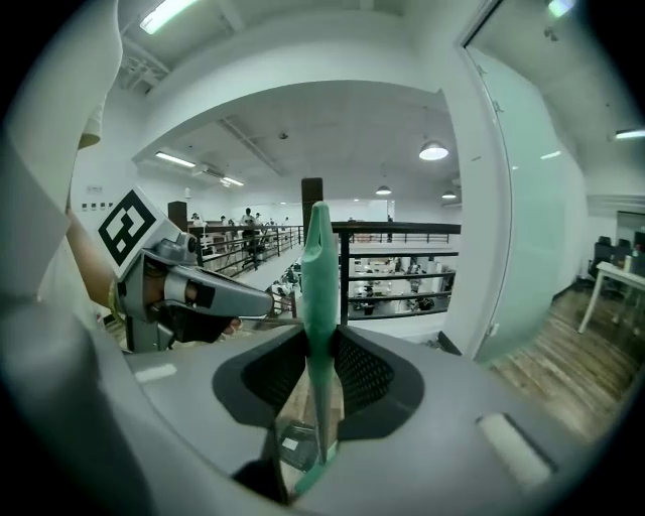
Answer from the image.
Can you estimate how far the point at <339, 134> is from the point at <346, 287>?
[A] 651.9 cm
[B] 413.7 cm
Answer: B
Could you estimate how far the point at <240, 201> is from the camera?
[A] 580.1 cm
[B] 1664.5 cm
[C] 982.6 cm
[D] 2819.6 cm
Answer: A
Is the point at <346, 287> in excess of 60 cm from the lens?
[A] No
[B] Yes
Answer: B
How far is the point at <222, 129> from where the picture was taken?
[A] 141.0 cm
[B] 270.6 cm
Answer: B
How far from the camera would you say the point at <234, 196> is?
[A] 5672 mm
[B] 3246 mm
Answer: A
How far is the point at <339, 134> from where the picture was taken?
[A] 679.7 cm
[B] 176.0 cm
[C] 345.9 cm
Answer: C
